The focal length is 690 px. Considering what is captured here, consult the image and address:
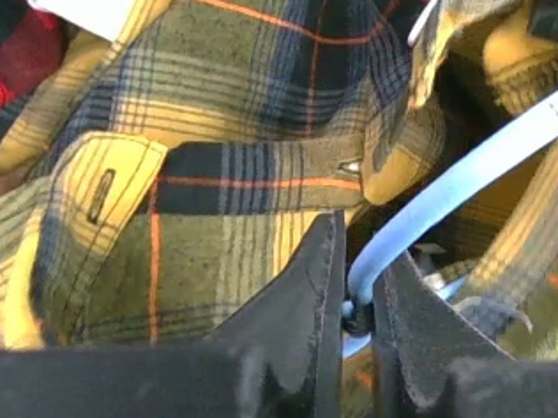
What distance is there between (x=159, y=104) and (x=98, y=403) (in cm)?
22.2

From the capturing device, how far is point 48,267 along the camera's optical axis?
0.195 meters

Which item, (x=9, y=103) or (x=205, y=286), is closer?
(x=205, y=286)

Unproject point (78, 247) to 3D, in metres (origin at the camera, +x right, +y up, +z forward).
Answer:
(-0.057, -0.011, 0.207)

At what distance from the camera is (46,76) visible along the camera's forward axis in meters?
0.297

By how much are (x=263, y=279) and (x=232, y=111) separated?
0.239ft

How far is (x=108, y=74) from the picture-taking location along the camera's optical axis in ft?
0.819

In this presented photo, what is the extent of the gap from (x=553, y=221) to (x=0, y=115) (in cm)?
22.8

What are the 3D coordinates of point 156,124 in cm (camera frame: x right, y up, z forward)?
(-4.3, 3.0, 24.8)

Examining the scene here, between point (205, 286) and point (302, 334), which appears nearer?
point (302, 334)

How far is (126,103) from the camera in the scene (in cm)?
24.7

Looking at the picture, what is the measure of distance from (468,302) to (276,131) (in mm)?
118

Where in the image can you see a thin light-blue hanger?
(493, 168)

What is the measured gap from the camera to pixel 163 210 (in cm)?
21.7

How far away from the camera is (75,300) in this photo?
204 millimetres

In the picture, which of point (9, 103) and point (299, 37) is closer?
point (299, 37)

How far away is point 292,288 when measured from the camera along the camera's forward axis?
4.11 inches

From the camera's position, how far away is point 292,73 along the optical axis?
263 mm
